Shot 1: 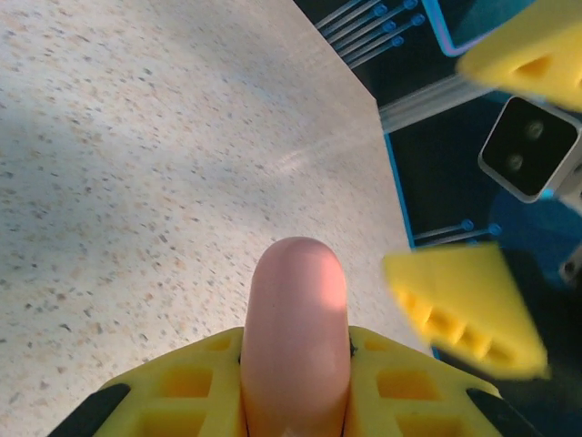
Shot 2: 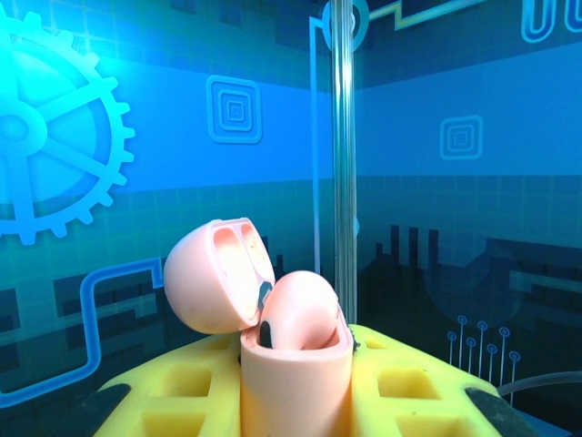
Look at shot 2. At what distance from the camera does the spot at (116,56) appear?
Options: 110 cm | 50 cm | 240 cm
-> 50 cm
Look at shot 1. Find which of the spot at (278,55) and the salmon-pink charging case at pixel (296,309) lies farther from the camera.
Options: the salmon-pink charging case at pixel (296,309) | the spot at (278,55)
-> the spot at (278,55)
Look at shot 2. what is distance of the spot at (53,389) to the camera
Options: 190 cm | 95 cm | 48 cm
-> 48 cm
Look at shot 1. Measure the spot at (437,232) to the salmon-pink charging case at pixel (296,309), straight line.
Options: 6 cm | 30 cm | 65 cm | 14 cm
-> 65 cm
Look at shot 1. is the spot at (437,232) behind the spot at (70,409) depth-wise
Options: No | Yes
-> Yes
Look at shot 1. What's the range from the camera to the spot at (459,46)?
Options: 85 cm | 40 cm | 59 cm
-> 59 cm
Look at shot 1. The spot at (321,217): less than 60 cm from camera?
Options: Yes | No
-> Yes
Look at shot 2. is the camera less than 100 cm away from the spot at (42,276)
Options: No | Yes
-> Yes
